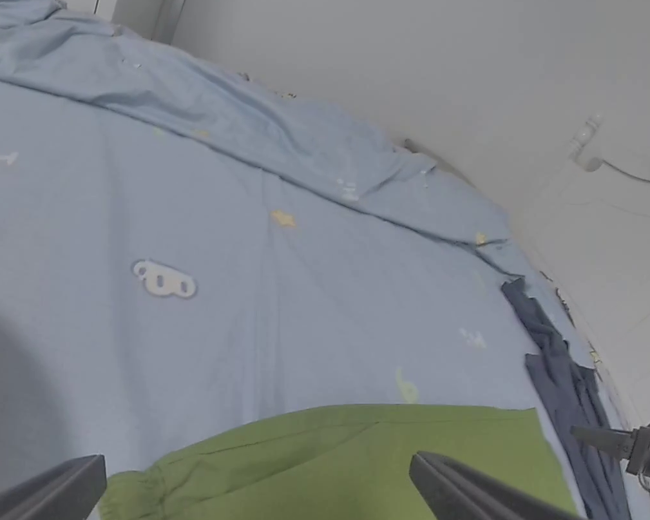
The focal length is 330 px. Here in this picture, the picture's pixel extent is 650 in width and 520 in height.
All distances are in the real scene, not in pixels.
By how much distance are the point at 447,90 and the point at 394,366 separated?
1.528 metres

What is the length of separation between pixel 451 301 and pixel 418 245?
12.2 cm

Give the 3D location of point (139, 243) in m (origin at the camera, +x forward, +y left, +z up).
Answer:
(0.244, 0.149, 0.016)

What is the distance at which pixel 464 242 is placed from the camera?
712 millimetres

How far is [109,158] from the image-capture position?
303mm

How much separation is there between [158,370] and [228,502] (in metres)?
0.090

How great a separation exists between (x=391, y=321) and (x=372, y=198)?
0.256 metres

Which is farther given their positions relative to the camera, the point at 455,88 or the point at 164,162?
the point at 455,88

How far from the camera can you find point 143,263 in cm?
23.1

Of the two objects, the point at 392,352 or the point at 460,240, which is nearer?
the point at 392,352

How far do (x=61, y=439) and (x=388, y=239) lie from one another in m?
0.480

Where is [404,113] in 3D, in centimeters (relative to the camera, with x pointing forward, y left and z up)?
(150.5, -37.9, 67.3)

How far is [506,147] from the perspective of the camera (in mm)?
1491

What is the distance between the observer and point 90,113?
1.156ft

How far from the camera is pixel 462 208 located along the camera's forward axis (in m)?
0.730

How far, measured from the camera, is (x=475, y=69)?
1403 millimetres

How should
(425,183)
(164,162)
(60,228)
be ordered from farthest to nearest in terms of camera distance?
1. (425,183)
2. (164,162)
3. (60,228)

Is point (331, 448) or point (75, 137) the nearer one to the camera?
point (331, 448)

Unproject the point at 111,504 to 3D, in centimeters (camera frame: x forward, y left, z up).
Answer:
(9.9, 8.7, -10.4)

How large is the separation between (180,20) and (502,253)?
138.5 centimetres

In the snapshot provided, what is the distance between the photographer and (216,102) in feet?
1.558

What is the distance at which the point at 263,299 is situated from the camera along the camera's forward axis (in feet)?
0.905

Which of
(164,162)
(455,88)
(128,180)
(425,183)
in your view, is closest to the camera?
(128,180)
